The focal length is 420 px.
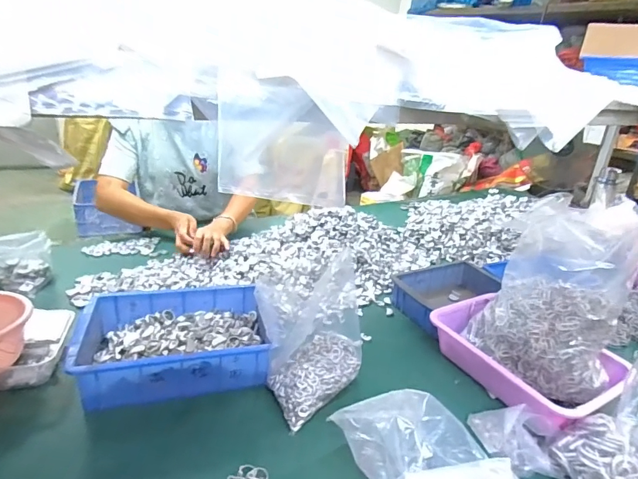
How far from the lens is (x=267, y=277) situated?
925 millimetres

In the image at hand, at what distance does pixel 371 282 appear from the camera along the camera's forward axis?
1010mm

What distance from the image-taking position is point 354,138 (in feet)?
1.511

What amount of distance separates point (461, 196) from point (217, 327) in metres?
1.299

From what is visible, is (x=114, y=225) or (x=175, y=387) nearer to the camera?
(x=175, y=387)

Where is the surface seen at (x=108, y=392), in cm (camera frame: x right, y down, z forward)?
(-30.3, 22.1, 64.2)

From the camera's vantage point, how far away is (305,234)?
108.3cm

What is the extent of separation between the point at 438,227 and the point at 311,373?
2.605 ft

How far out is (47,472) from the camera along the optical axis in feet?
1.828

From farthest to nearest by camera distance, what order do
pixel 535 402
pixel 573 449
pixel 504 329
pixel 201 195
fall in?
pixel 201 195
pixel 504 329
pixel 535 402
pixel 573 449

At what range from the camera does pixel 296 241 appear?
107.2 cm

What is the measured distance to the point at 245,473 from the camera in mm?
544

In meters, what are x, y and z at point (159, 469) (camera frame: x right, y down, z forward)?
(-0.205, 0.298, 0.567)

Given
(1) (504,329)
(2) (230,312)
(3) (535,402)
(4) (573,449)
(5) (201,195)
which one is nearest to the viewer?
(4) (573,449)

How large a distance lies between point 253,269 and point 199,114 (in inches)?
22.85

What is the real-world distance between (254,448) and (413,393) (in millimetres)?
237

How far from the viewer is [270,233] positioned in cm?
117.7

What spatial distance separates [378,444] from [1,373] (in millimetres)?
567

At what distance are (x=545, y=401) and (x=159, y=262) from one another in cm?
84.8

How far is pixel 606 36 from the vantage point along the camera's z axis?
1096mm

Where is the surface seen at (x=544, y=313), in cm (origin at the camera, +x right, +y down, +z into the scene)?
(35.7, 11.7, 64.1)

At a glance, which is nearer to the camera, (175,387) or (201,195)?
(175,387)

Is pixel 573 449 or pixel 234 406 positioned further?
pixel 234 406
